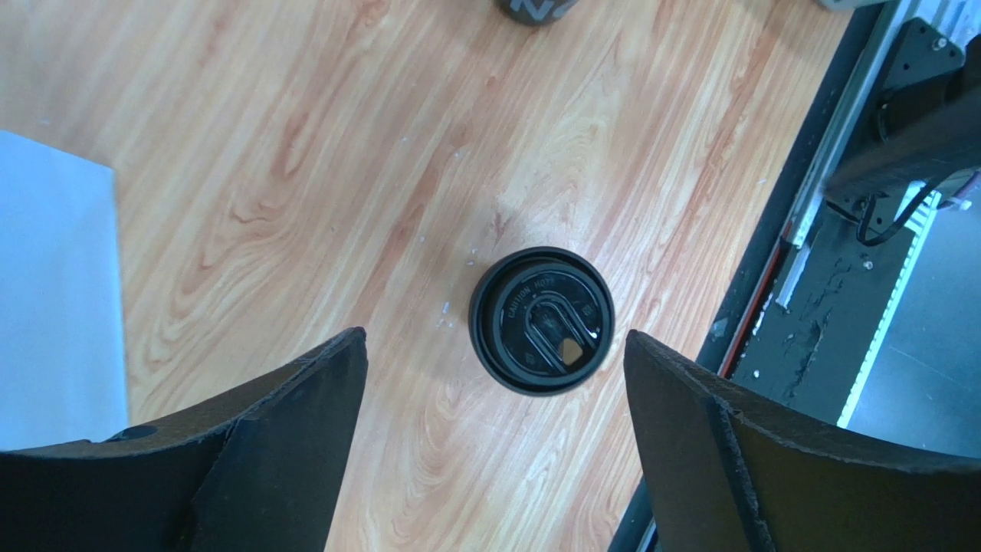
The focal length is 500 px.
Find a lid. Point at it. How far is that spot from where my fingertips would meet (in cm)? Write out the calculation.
Where the fingertips would meet: pixel (495, 344), depth ≈ 14.9 cm
Lid: pixel (539, 301), depth ≈ 28.3 cm
Forward = object depth - fingertip depth = 28.3 - 14.9 = 13.4 cm
Right of the fingertips ≈ 2.5 cm
Down from the fingertips ≈ -0.7 cm
Total distance = sqrt(forward^2 + right^2 + down^2) = sqrt(13.4^2 + 2.5^2 + (-0.7)^2) = 13.6 cm
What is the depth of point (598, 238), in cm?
40.4
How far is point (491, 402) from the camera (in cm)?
38.7
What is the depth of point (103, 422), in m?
0.302
